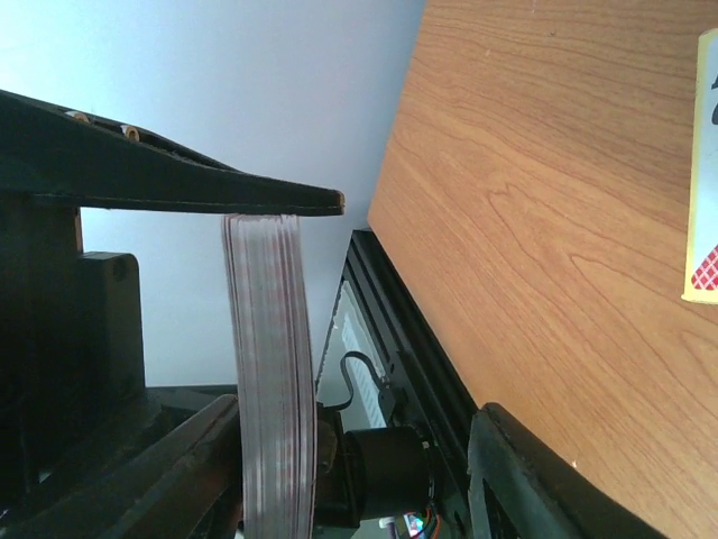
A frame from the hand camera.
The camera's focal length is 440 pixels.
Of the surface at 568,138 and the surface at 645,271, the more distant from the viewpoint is the surface at 568,138.
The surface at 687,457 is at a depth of 16cm.
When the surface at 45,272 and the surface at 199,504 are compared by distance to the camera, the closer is the surface at 199,504.
